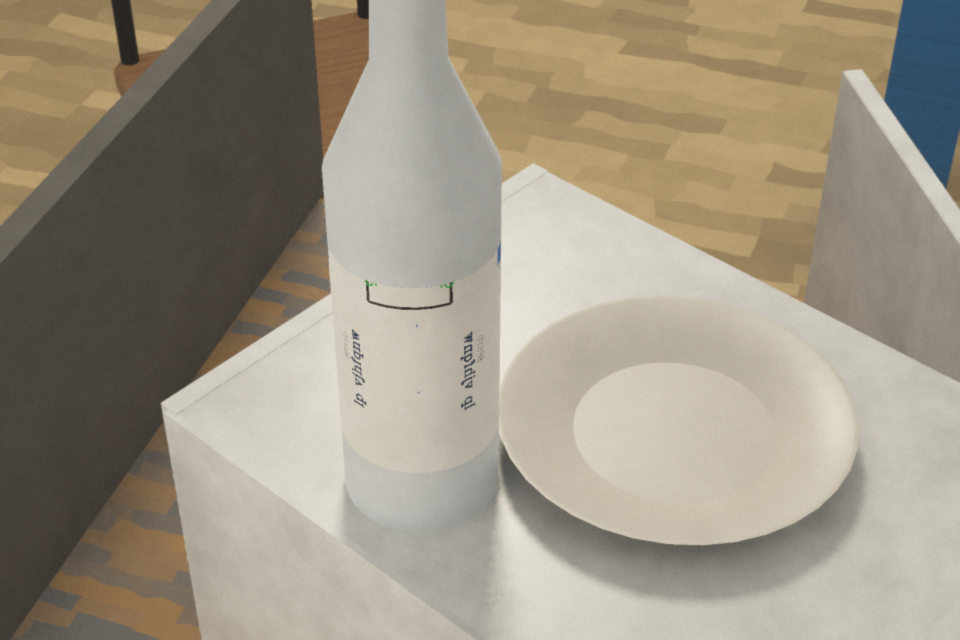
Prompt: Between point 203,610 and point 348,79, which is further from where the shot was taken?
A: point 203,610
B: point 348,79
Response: B: point 348,79

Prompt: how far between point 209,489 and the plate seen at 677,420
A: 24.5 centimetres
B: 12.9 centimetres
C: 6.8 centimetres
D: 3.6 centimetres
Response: A: 24.5 centimetres

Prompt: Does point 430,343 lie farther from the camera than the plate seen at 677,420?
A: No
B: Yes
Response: A: No

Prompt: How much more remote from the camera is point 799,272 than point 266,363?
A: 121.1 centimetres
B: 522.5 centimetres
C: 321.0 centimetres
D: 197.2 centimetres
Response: D: 197.2 centimetres

